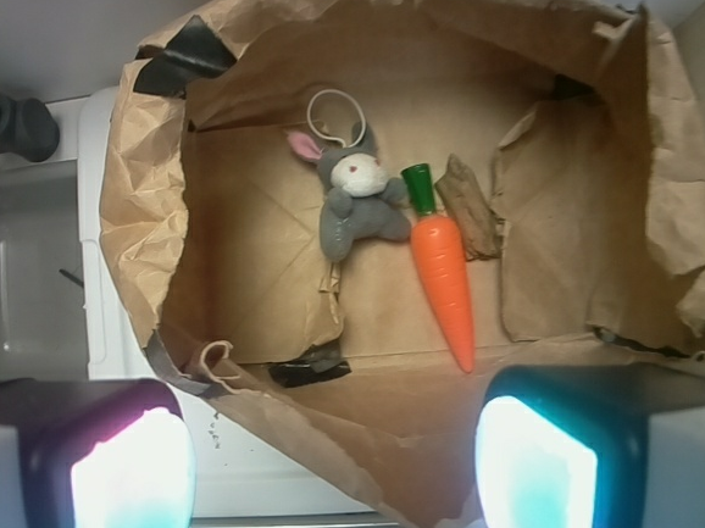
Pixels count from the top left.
The camera sees point (x=20, y=71) at a depth of 231 mm.
Seen from the camera, point (x=164, y=54) lies at a depth of 151 mm.
The camera is separated from point (x=205, y=156) by 259 mm.
From the lens, point (x=288, y=51) is about 225 mm away.
For point (x=337, y=100) versus point (x=231, y=76), closer to the camera is point (x=231, y=76).
